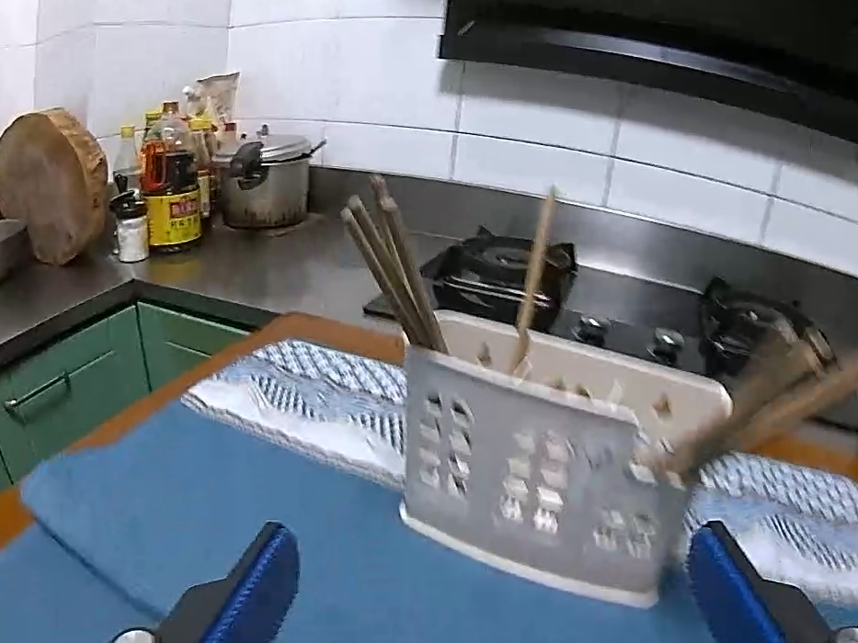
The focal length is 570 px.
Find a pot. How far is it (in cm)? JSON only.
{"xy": [262, 182], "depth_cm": 101.4}
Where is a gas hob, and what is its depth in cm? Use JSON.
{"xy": [510, 274], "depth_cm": 88.3}
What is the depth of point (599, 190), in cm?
107.3
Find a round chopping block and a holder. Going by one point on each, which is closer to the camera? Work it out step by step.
Round chopping block: at (55, 186), depth ≈ 76.2 cm
Holder: at (547, 480), depth ≈ 32.8 cm
Depths: 32.8 < 76.2
Closer to the camera: holder
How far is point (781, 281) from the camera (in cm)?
100.9
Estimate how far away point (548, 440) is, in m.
0.32
